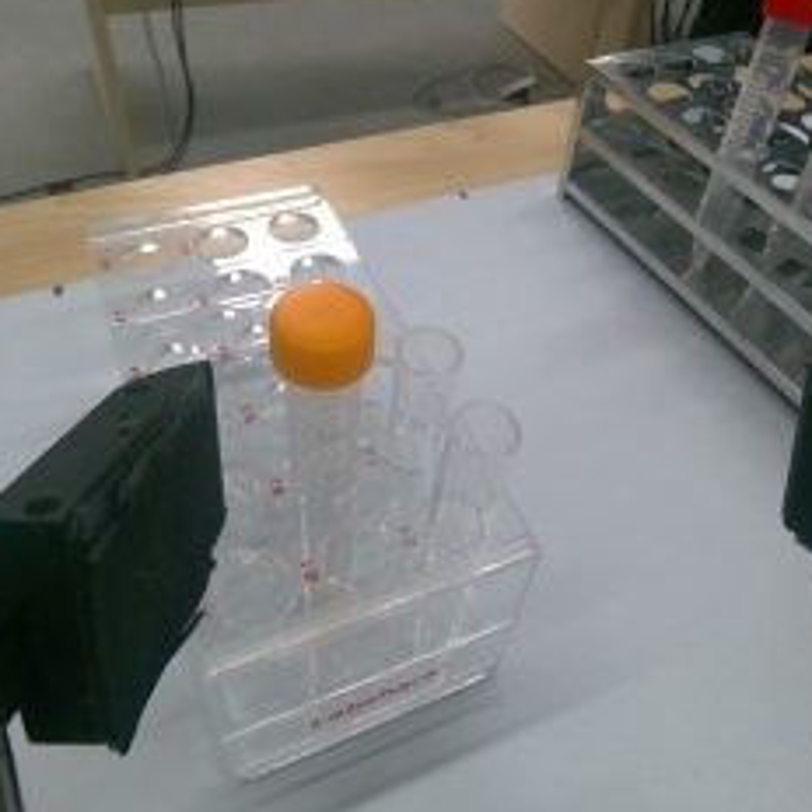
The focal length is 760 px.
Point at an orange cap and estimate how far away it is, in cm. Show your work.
Position in the image: (320, 313)
Edge pixels: (271, 336), (372, 336)
Span in pixels = 372 - 271 = 101 px
Physical span ≈ 2.0 cm
Depth = focal length · physical span / span in pixels = 760 · 2.0 / 101 = 15.0 cm
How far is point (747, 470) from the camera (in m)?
0.29
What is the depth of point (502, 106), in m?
1.91
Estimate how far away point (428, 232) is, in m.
0.37
